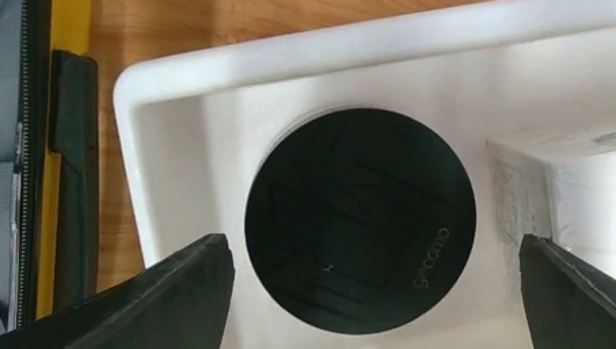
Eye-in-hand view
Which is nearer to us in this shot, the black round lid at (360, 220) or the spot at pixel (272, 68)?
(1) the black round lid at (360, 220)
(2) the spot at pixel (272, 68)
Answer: 2
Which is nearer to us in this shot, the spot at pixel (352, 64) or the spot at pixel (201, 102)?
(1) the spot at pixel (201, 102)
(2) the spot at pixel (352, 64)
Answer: 2
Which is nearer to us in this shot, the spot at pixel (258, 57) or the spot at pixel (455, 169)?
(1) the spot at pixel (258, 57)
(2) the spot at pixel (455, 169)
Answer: 1
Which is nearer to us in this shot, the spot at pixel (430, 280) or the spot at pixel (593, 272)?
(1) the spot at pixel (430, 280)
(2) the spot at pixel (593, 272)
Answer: 2
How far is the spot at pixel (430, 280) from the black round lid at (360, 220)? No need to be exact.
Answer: 0.03 m.
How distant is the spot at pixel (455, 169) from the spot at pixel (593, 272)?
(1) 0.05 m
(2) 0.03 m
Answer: 1
